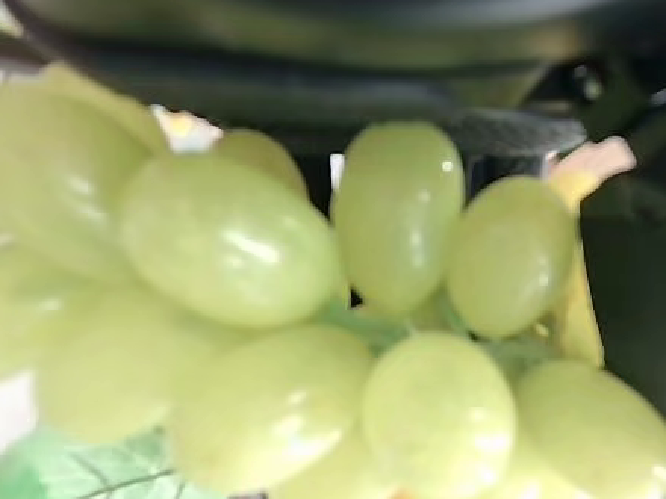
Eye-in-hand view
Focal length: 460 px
Need depth of the point at (49,8) from the camera.

About 0.061 m

What's the range from the camera to the point at (447,342)?

About 0.063 m

Please verify whether the lens is less than 0.08 m from the point at (660,259).

Yep

Could you estimate how far the point at (613,455) is from the camera?

About 0.059 m

